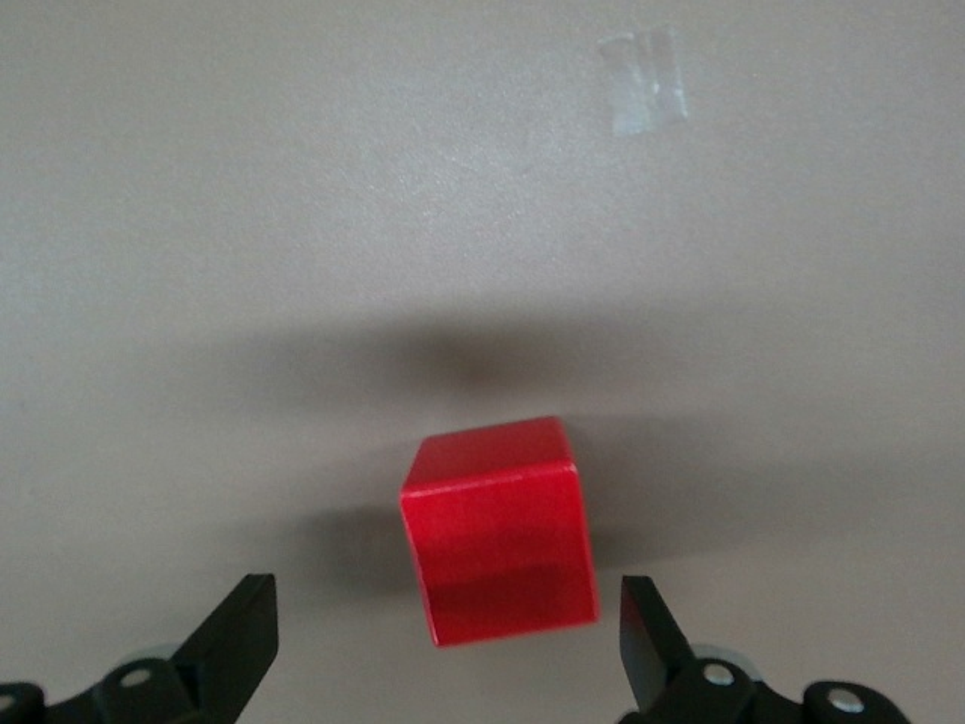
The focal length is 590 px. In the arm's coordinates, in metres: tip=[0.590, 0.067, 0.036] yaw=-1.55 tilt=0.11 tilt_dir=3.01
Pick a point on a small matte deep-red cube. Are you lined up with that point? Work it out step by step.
Small matte deep-red cube: at (493, 516)
Spot straight below the gripper: (450, 589)
Offset right in the picture ~ 0.012 m
Offset up in the picture ~ 0.023 m
Picture right, in the arm's axes = (cos(yaw), sin(yaw)) = (cos(-1.55), sin(-1.55)) = (0.021, -1.000)
Picture up, in the arm's axes = (-sin(yaw), cos(yaw)) = (1.000, 0.021)
Move = offset right * picture right + offset up * picture up = 0.012 * (0.021, -1.000) + 0.023 * (1.000, 0.021) = (0.023, -0.012) m
Target = tip + move = (0.590, 0.067) + (0.023, -0.012) = (0.613, 0.055) m
Distance to move = sqrt(0.023**2 + (-0.012)**2) = 0.026 m
Lined up (within 0.02 m)? 0.026 >= 0.02, so no
